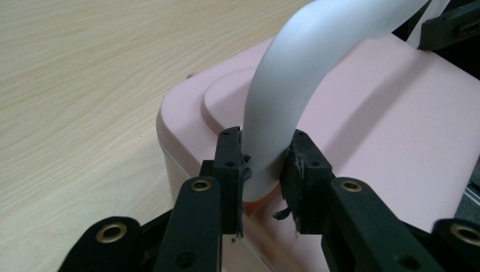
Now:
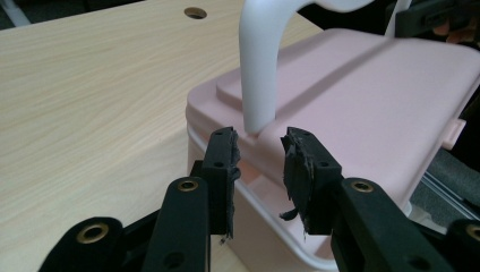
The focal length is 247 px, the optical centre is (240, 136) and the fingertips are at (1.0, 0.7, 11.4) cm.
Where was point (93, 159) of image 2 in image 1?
[61, 162]
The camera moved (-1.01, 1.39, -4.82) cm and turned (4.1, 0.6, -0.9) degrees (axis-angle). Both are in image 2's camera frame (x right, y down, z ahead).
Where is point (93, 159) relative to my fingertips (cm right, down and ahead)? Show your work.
Match in image 1: (61, 162)
Lens distortion: small
Without the rotation = (61, 162) rotated by (-4.1, -0.6, 0.9) degrees = (55, 177)
Shift in x = 55 - 93 = -38 px
Pixels from centre = 55 - 240 = -185 px
Depth = (focal length * move right - pixels from centre * move ahead) / shift = (247 * (-1.01) - (-185) * (-4.82)) / (-38) = (-249.47 - 891.7) / (-38) = -1141.17 / (-38) = 30.0 cm
Right of the camera = (x - centre x) * depth / focal length = (93 - 240) * 30.0 / 247 = -17.9 cm
Down from the camera = (y - centre y) * depth / focal length = (159 - 136) * 30.0 / 247 = 2.8 cm
From the fingertips = (right, down, depth) - fingertips = (-17.9, 2.8, 30.0) - (1.0, 0.7, 11.4) = (-18.9, 2.1, 18.6) cm
Between the fingers? no
